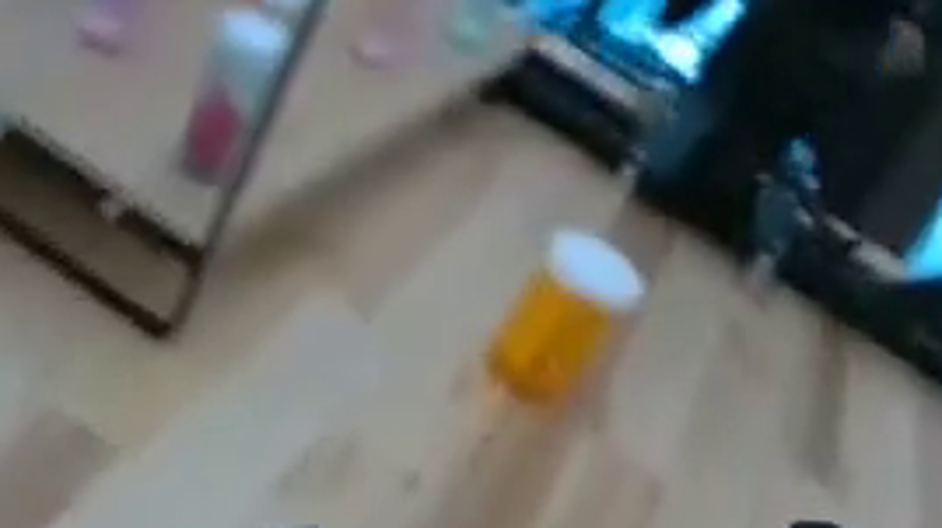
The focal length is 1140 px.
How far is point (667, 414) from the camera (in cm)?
56.2
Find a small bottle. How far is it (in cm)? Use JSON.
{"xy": [250, 36], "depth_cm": 39.9}
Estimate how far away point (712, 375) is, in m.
0.614
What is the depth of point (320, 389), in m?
0.447
